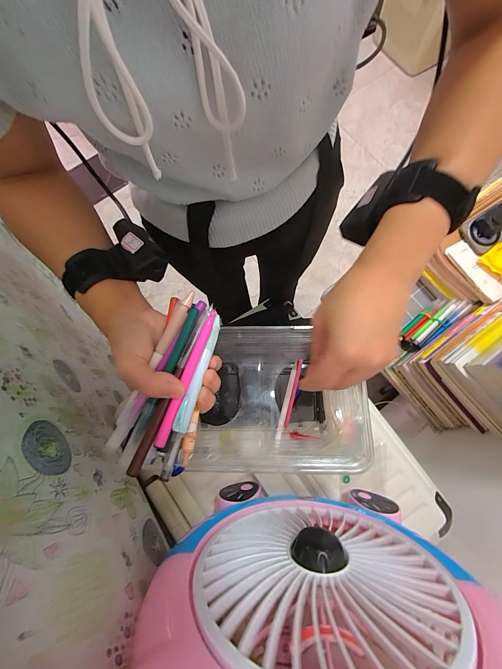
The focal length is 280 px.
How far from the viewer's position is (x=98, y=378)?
0.487 meters

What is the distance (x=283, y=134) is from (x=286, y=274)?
52.5 centimetres

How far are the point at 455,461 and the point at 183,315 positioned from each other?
641mm

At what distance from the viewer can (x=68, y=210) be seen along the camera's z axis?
0.284m

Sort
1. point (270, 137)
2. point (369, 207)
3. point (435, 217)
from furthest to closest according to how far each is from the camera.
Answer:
1. point (369, 207)
2. point (270, 137)
3. point (435, 217)

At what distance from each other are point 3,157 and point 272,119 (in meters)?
0.244

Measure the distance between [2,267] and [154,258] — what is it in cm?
22.7

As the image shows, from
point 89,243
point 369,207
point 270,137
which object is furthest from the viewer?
point 89,243

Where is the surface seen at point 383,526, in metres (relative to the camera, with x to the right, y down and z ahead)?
(0.124, 0.180, 0.263)

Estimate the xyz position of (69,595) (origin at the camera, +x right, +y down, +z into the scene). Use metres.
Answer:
(-0.113, 0.163, 0.175)

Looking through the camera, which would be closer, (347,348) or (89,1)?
(89,1)

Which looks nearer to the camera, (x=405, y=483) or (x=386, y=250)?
(x=386, y=250)

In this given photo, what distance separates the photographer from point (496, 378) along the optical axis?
0.417 metres

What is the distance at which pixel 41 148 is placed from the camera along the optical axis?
268mm

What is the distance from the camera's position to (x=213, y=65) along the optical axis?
17.0cm

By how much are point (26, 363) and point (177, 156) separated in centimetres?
22.1

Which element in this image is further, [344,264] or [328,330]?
[344,264]

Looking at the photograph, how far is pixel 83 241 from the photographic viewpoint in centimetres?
29.0

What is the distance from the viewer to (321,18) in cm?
15.5

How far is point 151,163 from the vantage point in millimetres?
210

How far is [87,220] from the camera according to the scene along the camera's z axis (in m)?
0.297

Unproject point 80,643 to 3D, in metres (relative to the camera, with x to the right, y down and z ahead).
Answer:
(-0.102, 0.184, 0.167)

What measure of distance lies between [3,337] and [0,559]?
0.161 metres
